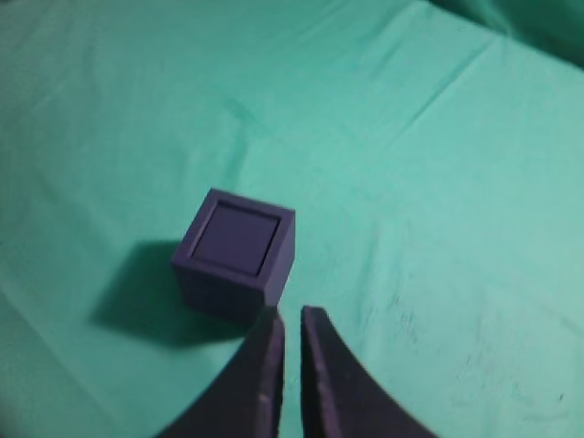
Input: For the log: distance between pixel x=334, y=258 and the flat purple-navy square @ x=234, y=240 (inches)? Format: JSON
Output: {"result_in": 4.9}
Input: Does pixel x=316, y=406 or the flat purple-navy square @ x=234, y=240 sit farther from the camera? Format: JSON
Output: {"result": "flat purple-navy square @ x=234, y=240"}
Input: I want to know how far pixel x=365, y=257 is from pixel x=316, y=406. I need it in inches. Format: JSON
Output: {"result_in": 15.6}
Input: Distance of pixel x=356, y=125 from camera < 10 inches? Format: JSON
Output: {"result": false}
Input: depth from camera for pixel x=334, y=258
I need it in inches. Format: JSON
Output: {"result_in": 18.4}
Input: Is pixel x=543, y=107 less than 60 inches away from where the picture was taken? Format: JSON
Output: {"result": true}
Input: How far is pixel x=365, y=257 from me, looking through this camera (inches)? Format: JSON
Output: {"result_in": 18.4}
